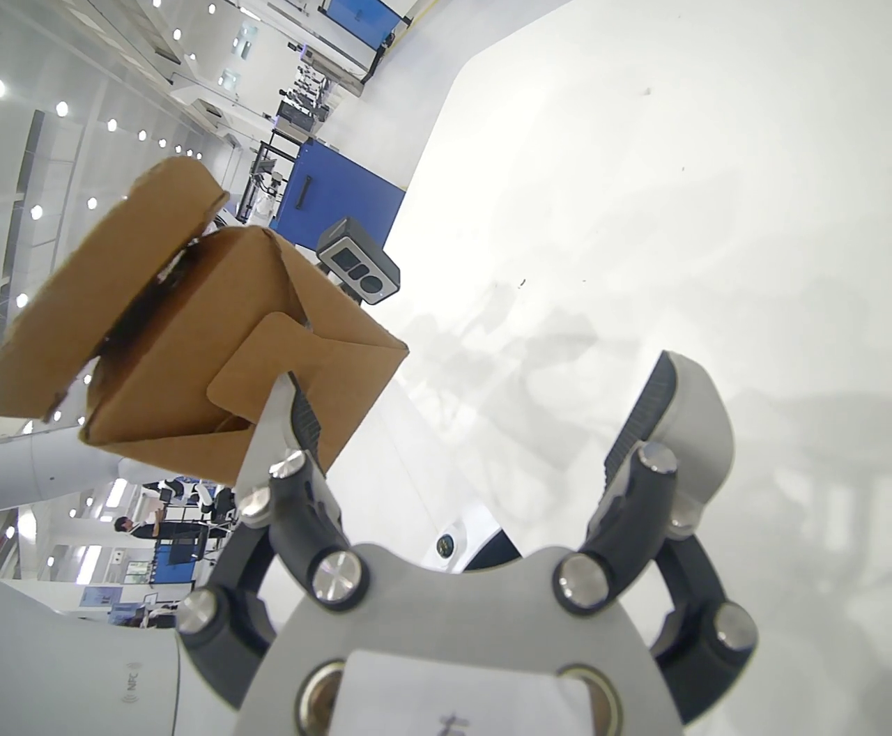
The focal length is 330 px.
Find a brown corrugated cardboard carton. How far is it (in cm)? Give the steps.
Position in the image: (193, 333)
Opposite edges: (118, 453), (296, 252)
Size in pixels = √((296 - 118)² + (453 - 252)²) = 268 px
Physical size ≈ 8.8 cm
Depth = focal length × physical size / size in pixels = 330 × 8.8 / 268 = 10.8 cm
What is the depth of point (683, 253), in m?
0.240
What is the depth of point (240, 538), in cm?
7.5
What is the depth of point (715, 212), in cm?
22.9
